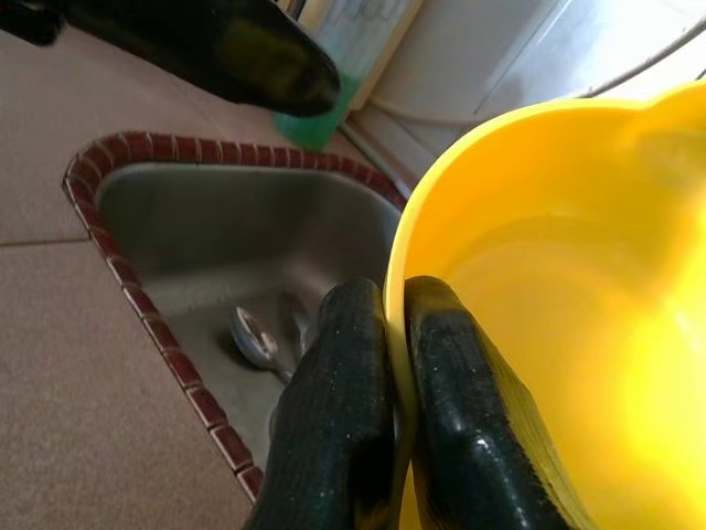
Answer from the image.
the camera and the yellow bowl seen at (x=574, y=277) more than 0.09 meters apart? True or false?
true

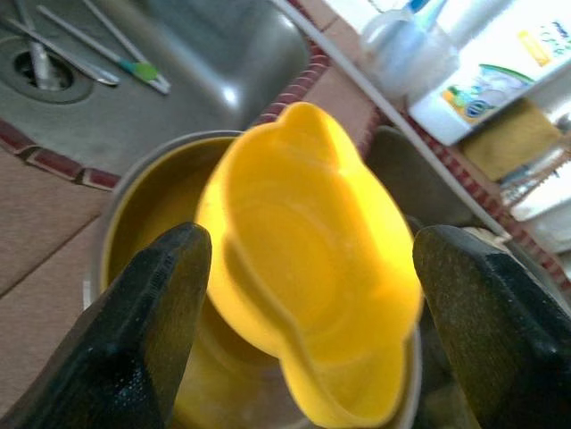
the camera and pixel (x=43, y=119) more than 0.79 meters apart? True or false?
false

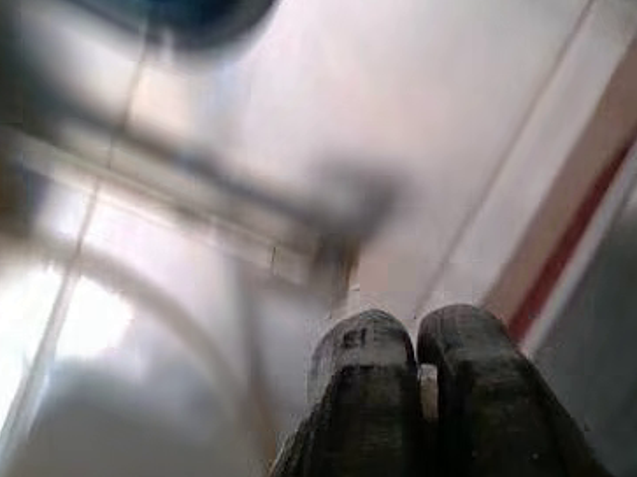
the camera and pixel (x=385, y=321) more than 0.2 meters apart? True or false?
false

